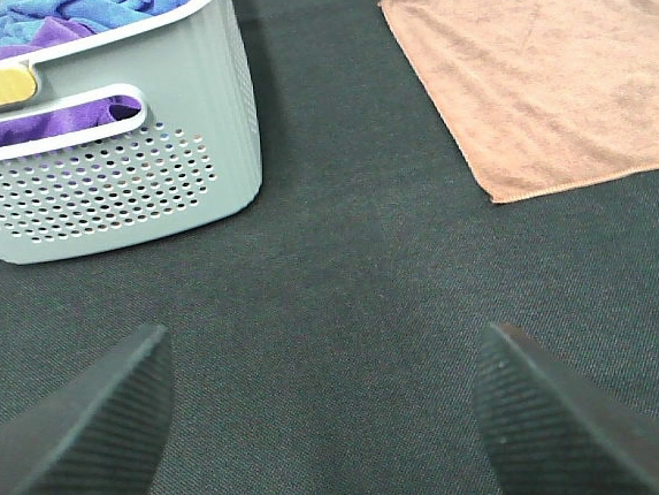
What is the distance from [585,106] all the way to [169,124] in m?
0.371

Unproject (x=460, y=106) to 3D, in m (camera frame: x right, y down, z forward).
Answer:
(0.125, -0.135, 0.538)

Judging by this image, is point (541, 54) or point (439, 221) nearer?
point (439, 221)

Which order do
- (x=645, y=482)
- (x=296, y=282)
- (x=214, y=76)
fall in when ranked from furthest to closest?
1. (x=296, y=282)
2. (x=214, y=76)
3. (x=645, y=482)

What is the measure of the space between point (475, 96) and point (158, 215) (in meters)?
0.316

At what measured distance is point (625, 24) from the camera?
58.4 cm

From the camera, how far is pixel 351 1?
0.669 metres

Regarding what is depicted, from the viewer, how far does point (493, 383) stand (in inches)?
4.43

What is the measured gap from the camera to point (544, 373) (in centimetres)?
9.7

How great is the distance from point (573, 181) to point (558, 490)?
1.388 ft

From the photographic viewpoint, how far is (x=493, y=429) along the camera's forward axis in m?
0.113

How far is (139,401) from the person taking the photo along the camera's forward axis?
101mm

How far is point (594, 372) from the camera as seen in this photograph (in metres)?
0.372

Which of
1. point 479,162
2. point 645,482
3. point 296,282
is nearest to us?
point 645,482

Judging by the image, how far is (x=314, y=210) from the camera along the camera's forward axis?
47.8 centimetres

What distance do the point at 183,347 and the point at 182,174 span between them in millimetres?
127

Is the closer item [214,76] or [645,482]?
[645,482]

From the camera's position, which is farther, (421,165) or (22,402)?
(421,165)

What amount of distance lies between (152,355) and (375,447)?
0.915 ft

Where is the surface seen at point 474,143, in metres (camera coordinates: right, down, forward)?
(0.129, -0.093, 0.505)

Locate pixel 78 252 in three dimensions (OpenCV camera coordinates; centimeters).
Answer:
(-20.4, 0.4, 46.2)

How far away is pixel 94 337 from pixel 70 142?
14.7cm

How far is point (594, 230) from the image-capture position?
43.7 cm
